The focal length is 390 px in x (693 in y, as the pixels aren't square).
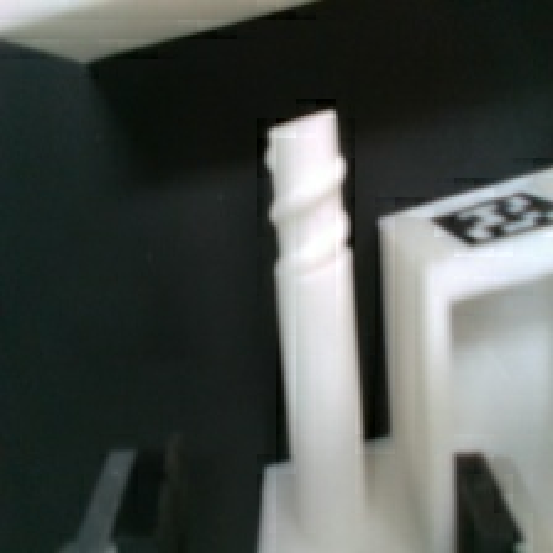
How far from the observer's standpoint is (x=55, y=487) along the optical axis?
3.91 inches

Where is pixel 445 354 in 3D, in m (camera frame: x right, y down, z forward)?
(0.030, 0.008, 0.071)

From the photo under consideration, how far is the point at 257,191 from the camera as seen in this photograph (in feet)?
0.293

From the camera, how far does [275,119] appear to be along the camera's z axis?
0.286 ft

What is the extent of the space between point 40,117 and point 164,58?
29mm

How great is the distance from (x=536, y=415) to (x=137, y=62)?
0.341 feet

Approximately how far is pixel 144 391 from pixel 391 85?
0.232ft

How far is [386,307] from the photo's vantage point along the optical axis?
0.296ft

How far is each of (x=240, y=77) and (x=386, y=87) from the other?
0.106ft

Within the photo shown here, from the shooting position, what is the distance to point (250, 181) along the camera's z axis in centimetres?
8.9

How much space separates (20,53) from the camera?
8.7cm

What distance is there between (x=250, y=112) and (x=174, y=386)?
0.042m

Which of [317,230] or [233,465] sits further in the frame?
[233,465]

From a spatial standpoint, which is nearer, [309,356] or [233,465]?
[309,356]

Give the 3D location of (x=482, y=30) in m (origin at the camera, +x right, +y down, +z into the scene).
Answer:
(0.044, -0.029, 0.084)

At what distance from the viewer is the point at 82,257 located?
92 mm

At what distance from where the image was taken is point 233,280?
9.2cm

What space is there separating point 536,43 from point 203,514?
0.099 metres

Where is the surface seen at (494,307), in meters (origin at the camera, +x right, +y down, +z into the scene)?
(0.050, 0.005, 0.091)

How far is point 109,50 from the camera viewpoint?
82 millimetres
